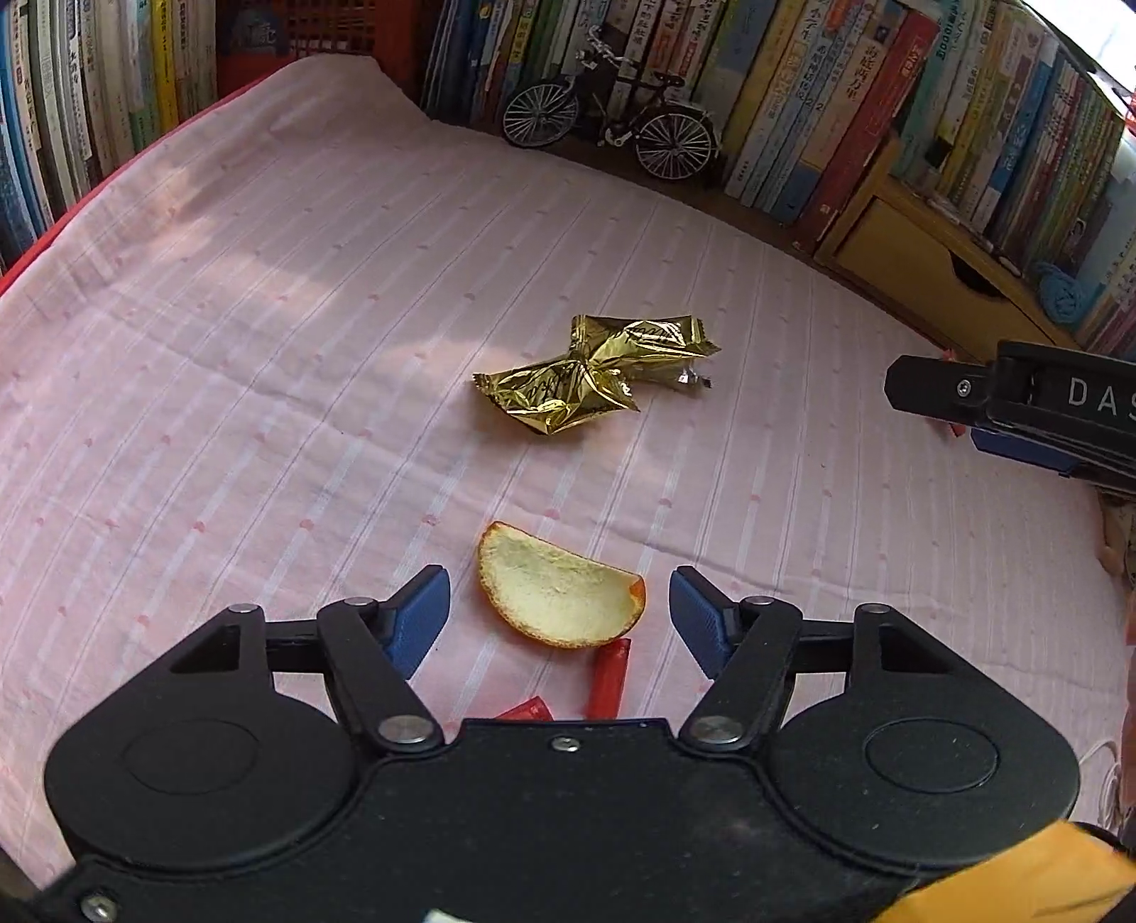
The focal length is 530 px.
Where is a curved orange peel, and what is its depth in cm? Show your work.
Position in the image: (562, 594)
Edges: (477, 565), (633, 625)
Size in pixels = sqrt((633 - 477)^2 + (625 - 565)^2) = 167 px
Actual size: about 6.3 cm
Depth = focal length * actual size / size in pixels = 530 * 6.3 / 167 = 20.0 cm
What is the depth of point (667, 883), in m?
0.037
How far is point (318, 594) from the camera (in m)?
0.188
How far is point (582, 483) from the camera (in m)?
0.238
